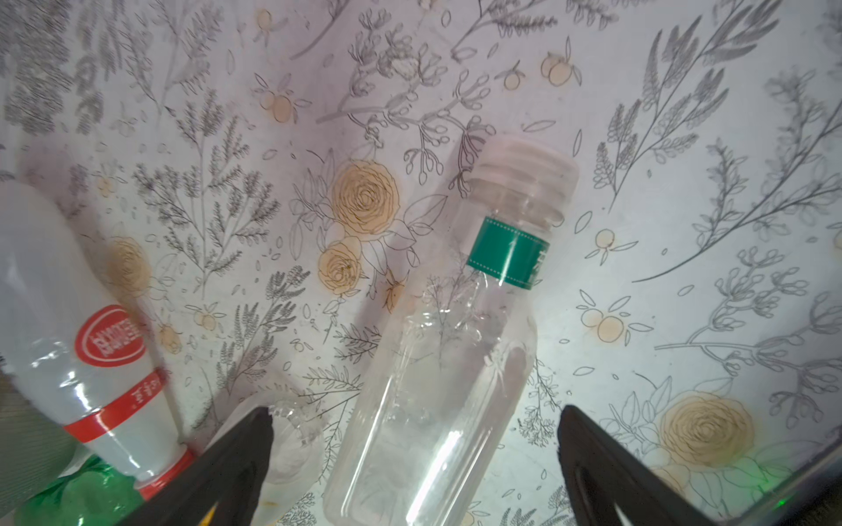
Operator: Reply with right or left: which side of the white-capped bottle at <454, 358> is the red-capped white bottle at <77, 360> on in the image?
Robot: left
Operator: How does the white-capped bottle at <454, 358> compare with the red-capped white bottle at <77, 360> in distance from the camera? Answer farther or closer.
Robot: closer
